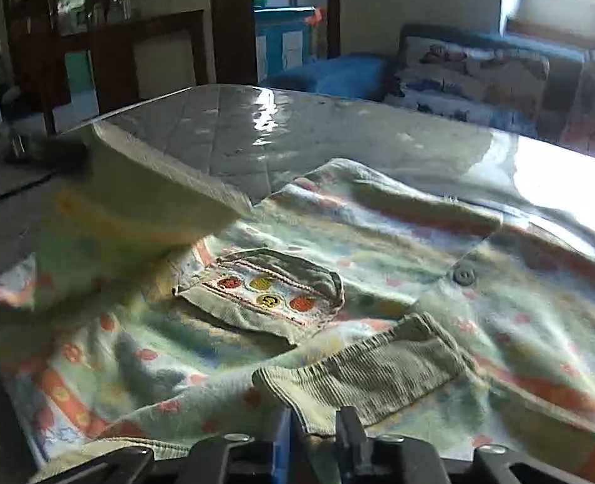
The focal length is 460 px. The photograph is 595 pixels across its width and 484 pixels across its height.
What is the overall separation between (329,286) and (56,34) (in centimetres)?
455.1

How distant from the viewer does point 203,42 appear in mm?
2651

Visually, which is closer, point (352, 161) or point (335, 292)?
point (335, 292)

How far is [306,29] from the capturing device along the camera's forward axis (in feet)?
11.658

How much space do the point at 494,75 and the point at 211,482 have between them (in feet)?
6.063

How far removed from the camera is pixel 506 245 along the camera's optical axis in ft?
0.957

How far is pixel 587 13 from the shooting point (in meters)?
1.853

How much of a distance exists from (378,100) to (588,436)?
1.781 m

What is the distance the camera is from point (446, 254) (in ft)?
0.964

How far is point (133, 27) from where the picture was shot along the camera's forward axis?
96.64 inches

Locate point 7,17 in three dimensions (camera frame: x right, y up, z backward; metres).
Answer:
(-2.961, 2.419, -3.686)

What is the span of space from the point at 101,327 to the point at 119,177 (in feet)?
0.252

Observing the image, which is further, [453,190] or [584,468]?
[453,190]

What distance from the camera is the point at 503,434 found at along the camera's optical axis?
16.7cm

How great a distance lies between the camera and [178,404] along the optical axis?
6.33 inches

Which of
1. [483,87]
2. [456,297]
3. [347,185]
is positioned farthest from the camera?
[483,87]

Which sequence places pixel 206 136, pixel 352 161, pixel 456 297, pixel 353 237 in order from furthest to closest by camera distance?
pixel 206 136 → pixel 352 161 → pixel 353 237 → pixel 456 297

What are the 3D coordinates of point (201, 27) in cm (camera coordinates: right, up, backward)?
(-58.8, 133.4, -261.1)

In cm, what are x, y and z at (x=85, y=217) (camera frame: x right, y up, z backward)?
(-10.7, 1.5, -21.8)

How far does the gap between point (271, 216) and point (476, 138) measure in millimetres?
309

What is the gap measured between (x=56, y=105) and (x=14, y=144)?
4312 millimetres

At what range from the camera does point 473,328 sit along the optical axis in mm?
228

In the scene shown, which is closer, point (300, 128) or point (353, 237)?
point (353, 237)
